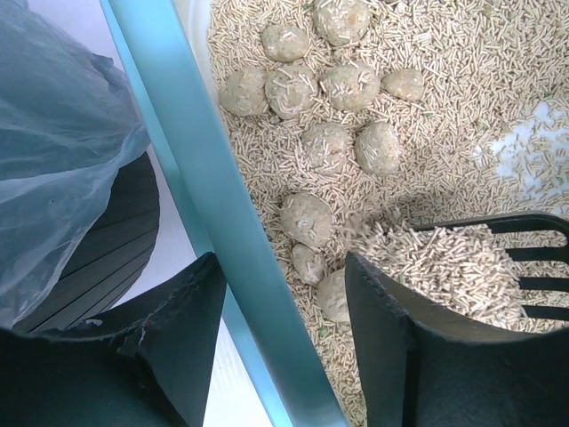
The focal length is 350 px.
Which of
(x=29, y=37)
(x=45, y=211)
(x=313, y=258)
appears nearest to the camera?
(x=45, y=211)

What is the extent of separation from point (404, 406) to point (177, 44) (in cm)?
10.5

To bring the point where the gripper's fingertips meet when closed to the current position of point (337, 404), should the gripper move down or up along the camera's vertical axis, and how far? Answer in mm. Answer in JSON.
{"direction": "down", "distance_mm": 43}

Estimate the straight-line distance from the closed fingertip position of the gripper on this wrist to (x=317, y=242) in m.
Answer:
0.073

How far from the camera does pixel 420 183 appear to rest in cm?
23.3

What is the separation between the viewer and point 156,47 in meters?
0.094

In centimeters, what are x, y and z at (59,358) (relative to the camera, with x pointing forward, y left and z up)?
(4.6, 3.0, -1.9)

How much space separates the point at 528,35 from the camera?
21.3cm

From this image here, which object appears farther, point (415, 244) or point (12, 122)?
point (415, 244)

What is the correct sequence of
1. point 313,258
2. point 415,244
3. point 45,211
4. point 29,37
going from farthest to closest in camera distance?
1. point 313,258
2. point 415,244
3. point 29,37
4. point 45,211

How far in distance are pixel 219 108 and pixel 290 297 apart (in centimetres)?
16.2

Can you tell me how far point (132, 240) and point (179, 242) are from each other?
5.4cm

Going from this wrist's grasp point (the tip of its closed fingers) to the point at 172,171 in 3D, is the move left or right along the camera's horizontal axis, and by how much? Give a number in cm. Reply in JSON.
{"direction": "left", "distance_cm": 5.1}

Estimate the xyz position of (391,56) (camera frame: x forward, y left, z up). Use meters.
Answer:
(0.215, -0.066, 0.100)

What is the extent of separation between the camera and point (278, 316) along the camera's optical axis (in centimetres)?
10.1

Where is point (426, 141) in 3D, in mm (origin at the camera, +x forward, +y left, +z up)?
(224, -91, 48)

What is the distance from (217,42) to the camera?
0.229 meters

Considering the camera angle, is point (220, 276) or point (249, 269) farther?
point (220, 276)

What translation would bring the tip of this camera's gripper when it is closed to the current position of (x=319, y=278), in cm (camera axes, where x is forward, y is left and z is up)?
(7.8, -2.2, -2.2)

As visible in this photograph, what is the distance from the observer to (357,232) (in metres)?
0.227

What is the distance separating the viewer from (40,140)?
100mm

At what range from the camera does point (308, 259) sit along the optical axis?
0.223 meters

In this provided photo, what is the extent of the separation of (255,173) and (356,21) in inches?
4.31

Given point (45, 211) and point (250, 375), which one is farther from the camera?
point (250, 375)

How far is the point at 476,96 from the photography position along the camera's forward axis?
22.2 cm

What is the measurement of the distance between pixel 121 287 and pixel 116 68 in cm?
12.9
